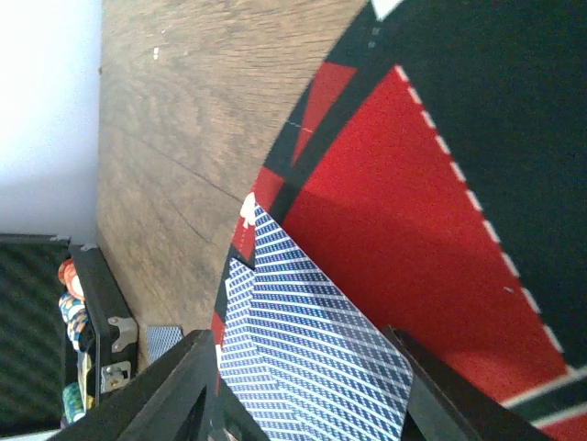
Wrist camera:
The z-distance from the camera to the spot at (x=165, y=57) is 24.2 centimetres.
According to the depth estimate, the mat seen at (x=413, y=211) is 9.1 centimetres from the camera.
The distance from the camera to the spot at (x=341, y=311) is 10.9 centimetres.
